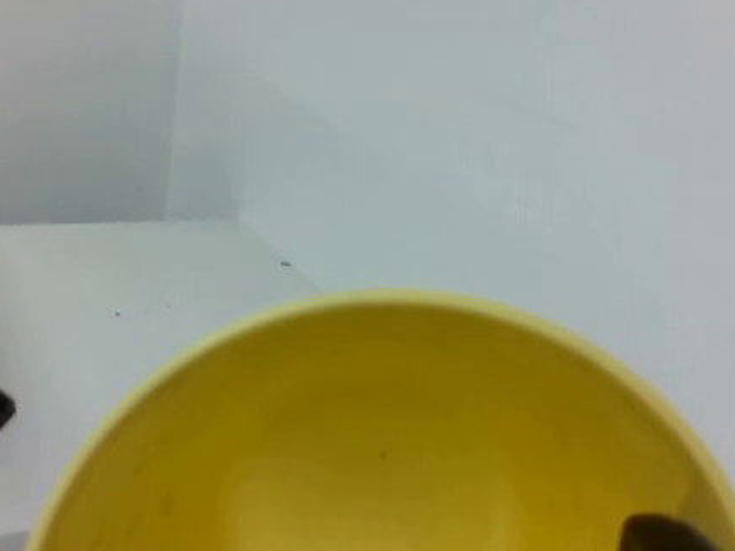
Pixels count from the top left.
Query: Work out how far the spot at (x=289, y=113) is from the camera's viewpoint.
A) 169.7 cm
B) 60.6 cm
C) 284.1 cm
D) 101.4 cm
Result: D
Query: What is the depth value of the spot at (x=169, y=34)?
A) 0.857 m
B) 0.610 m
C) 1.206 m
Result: C
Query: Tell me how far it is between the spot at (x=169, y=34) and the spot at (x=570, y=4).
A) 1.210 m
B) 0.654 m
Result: B
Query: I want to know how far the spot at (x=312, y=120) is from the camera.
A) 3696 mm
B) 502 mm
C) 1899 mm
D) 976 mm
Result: D
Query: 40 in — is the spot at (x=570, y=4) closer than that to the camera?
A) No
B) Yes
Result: B
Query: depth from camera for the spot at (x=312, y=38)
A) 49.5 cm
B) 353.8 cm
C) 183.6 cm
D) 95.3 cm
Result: D
